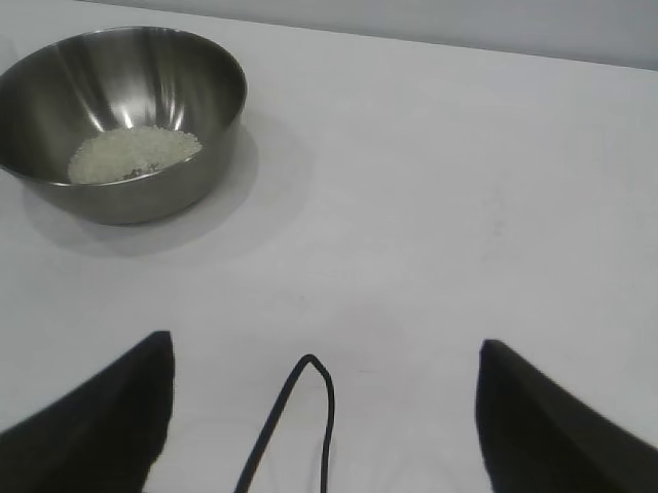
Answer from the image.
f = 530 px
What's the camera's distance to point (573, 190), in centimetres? roughly 38 centimetres
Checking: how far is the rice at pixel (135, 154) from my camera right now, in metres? roughly 0.39 metres
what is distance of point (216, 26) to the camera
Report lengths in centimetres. roughly 53 centimetres
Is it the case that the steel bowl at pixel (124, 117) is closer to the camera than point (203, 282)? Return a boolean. false
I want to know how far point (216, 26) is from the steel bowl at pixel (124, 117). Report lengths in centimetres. roughly 18 centimetres
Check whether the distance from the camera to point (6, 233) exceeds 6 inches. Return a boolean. true
